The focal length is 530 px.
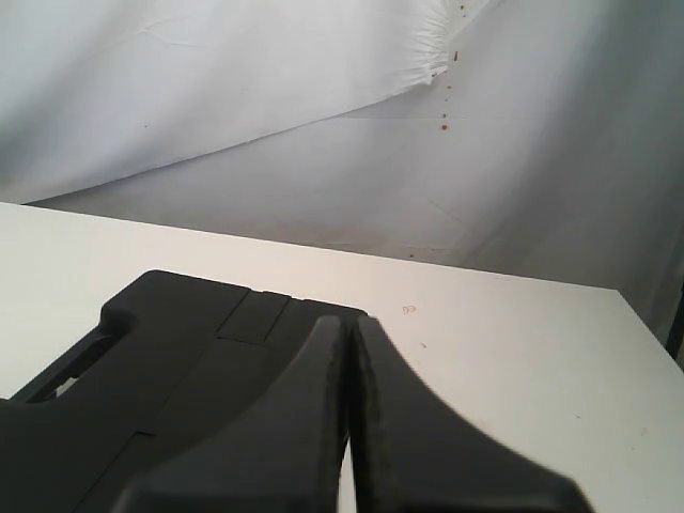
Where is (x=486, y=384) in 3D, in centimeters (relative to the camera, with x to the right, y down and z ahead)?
(13.8, 14.2, 50.2)

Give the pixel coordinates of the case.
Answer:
(160, 352)

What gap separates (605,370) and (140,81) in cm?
85.8

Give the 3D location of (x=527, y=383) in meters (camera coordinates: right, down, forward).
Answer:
(0.180, 0.143, 0.511)

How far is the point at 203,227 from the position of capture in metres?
1.063

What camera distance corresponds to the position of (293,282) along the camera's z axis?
0.637m

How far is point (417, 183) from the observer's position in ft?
3.221

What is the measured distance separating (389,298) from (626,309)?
0.310 metres

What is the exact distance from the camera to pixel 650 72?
866mm

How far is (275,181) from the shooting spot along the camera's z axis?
1008 mm

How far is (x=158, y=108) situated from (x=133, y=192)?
0.187 m

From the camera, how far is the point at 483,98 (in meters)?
0.915

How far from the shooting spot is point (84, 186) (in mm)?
1049

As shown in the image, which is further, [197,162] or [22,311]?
[197,162]

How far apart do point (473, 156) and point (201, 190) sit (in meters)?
0.522

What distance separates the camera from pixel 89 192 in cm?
106.2

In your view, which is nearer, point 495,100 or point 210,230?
point 495,100

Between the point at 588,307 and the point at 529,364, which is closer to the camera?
the point at 529,364
